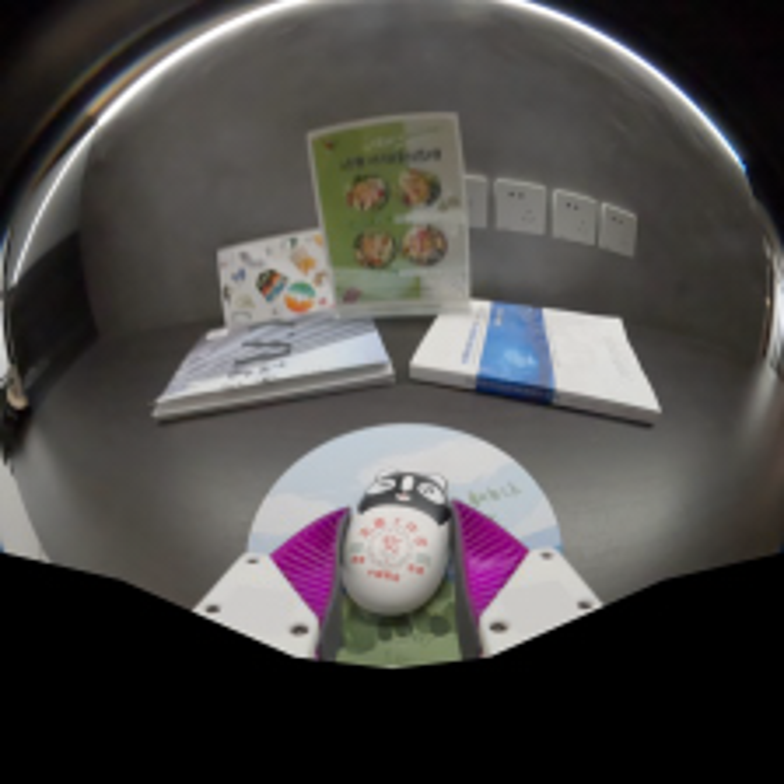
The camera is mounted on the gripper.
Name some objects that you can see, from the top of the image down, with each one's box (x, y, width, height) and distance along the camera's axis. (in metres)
1. white wall socket: [466, 175, 24, 53], 0.397 m
2. white wall socket: [494, 178, 52, 56], 0.398 m
3. white wall socket: [553, 189, 45, 56], 0.385 m
4. white wall socket: [598, 203, 39, 56], 0.380 m
5. white patterned card: [217, 231, 115, 95], 0.481 m
6. white book with blue band: [410, 301, 252, 123], 0.333 m
7. grey book: [154, 315, 242, 105], 0.367 m
8. round mouse pad: [248, 424, 312, 241], 0.234 m

